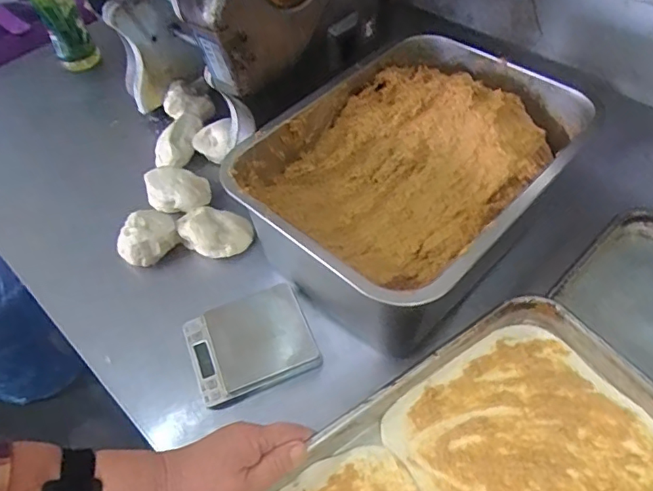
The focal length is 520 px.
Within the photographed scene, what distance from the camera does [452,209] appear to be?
56.6 centimetres

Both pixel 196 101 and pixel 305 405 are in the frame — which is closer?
pixel 305 405

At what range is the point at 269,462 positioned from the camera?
389 mm

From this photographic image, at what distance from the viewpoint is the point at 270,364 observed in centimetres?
52.5

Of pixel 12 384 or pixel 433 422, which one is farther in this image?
pixel 12 384

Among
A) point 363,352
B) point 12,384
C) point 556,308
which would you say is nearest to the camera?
point 556,308

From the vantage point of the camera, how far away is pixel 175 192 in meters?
0.652

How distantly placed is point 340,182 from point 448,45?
21.3cm

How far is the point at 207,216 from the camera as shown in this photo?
2.093ft

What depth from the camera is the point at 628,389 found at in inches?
17.28

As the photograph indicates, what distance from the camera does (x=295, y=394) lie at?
553 mm

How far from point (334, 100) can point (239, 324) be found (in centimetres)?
27.1

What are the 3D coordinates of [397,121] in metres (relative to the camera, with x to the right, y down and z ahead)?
(0.082, -0.145, 0.605)

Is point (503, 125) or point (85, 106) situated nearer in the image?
point (503, 125)

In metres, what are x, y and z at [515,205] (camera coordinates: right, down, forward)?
(0.169, -0.036, 0.466)

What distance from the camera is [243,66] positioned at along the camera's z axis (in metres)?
0.539

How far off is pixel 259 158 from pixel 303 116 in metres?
0.071

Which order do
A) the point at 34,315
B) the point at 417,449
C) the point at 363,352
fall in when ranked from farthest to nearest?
the point at 34,315, the point at 363,352, the point at 417,449

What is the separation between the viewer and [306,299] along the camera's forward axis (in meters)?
0.596

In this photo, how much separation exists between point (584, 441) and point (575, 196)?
359 millimetres

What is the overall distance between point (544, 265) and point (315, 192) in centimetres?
32.1

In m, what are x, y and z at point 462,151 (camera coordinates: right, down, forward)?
(0.153, -0.105, 0.582)

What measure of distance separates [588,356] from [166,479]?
36.3 cm
